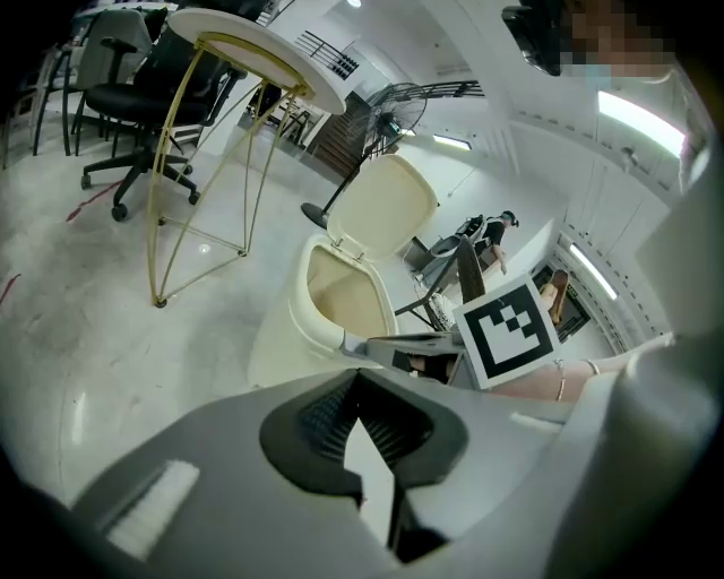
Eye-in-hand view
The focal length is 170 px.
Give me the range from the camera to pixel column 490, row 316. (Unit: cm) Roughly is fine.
10 cm
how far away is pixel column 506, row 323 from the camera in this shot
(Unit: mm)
93 mm
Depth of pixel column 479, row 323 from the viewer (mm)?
103 mm
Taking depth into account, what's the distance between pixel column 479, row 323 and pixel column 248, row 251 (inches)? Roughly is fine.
34 in
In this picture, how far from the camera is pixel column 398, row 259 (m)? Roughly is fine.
2.54 m
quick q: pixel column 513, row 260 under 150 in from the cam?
yes
